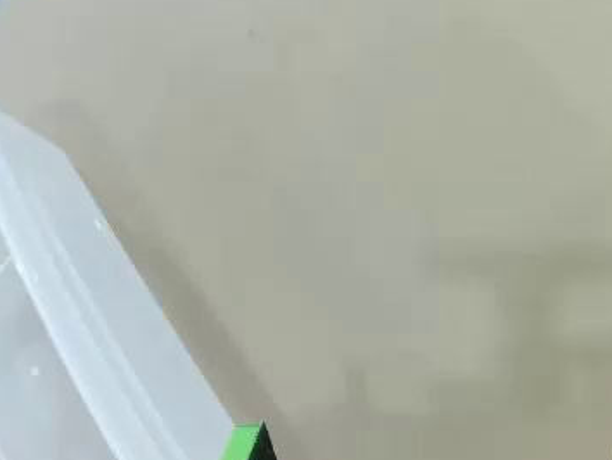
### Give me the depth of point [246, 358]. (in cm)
27.1 centimeters.

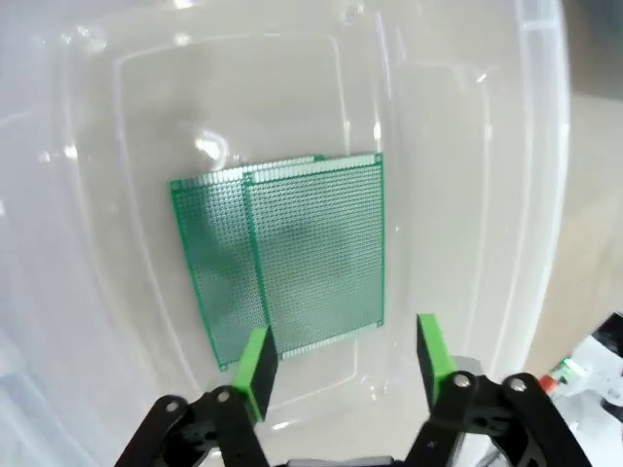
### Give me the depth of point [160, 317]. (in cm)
18.2 centimeters.

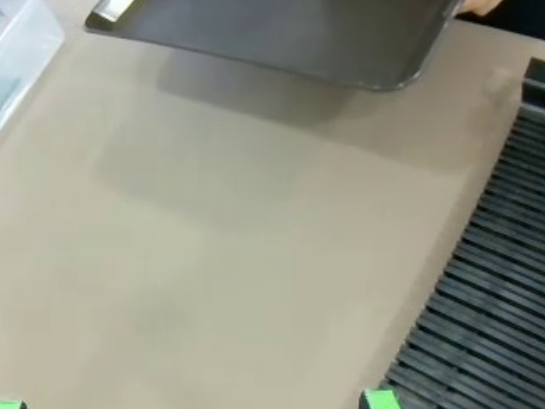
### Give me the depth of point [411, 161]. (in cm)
55.4 centimeters.

